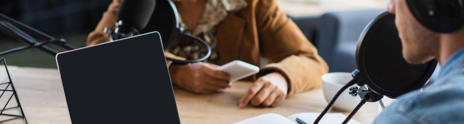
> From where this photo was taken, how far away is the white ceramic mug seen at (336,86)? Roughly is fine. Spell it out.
four feet
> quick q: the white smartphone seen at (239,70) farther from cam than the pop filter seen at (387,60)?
yep
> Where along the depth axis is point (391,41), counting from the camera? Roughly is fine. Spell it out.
four feet
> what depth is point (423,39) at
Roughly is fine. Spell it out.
three feet
